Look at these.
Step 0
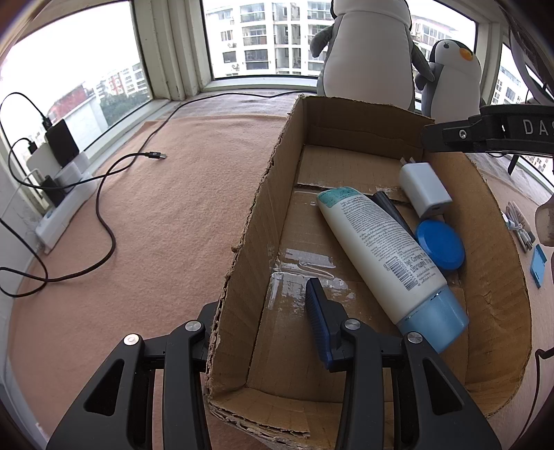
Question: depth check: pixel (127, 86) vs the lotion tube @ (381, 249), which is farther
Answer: pixel (127, 86)

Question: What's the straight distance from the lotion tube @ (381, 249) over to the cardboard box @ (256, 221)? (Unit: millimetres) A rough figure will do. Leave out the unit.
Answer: 73

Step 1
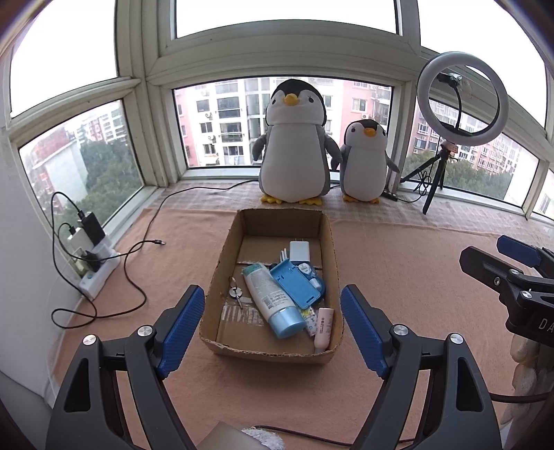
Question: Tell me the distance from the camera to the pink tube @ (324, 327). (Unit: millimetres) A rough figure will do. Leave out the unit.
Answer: 245

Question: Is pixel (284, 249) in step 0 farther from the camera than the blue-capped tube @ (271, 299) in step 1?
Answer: no

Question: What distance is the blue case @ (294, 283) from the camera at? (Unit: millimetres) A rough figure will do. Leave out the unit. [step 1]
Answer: 301

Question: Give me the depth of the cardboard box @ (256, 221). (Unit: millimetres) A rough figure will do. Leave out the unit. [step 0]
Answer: 99

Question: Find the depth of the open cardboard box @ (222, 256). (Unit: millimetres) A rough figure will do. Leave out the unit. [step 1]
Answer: 318

